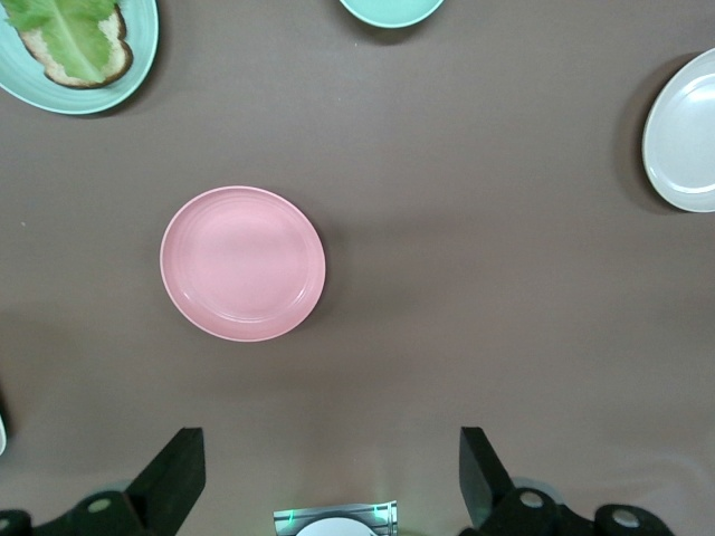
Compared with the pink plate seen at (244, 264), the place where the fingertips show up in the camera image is lower.
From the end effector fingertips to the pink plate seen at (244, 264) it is 16 in.
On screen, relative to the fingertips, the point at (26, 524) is lower.
